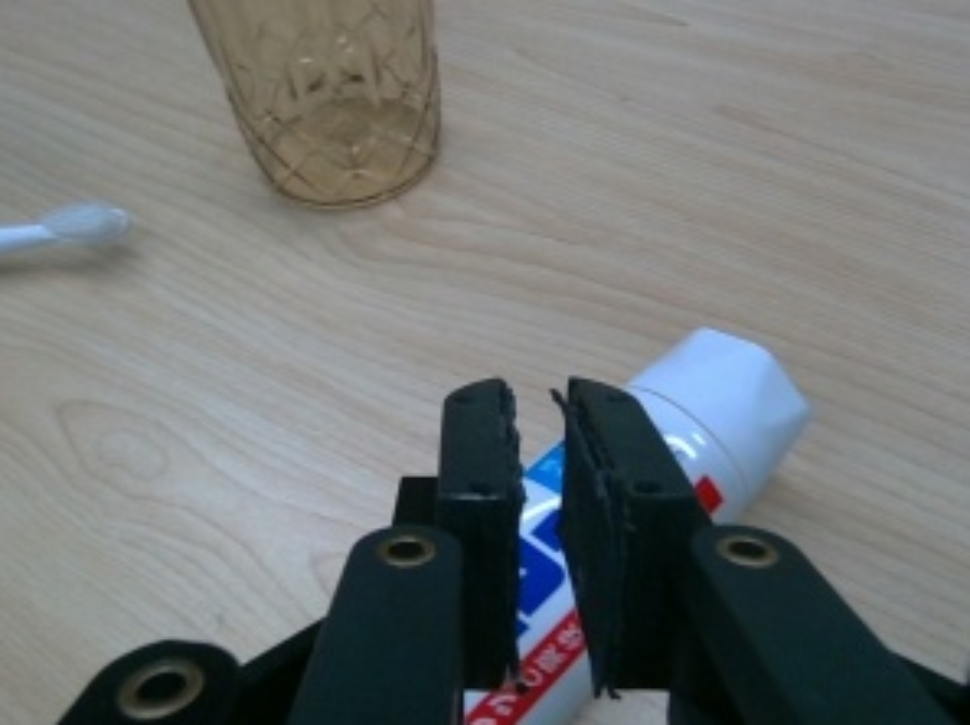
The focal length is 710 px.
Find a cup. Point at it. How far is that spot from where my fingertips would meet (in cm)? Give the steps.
Where the fingertips would meet: pixel (531, 432), depth ≈ 11.2 cm
Cup: pixel (324, 63), depth ≈ 21.5 cm
Ahead = object depth - fingertip depth = 21.5 - 11.2 = 10.3 cm
Right of the fingertips ≈ -5.5 cm
Down from the fingertips ≈ -10.6 cm
Distance = √(ahead² + right² + down²) = √(10.3² + (-5.5)² + (-10.6)²) = 15.8 cm
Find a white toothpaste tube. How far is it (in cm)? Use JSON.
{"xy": [723, 403], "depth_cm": 15.1}
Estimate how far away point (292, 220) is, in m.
0.252
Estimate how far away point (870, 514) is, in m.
0.174
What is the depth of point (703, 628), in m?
0.066
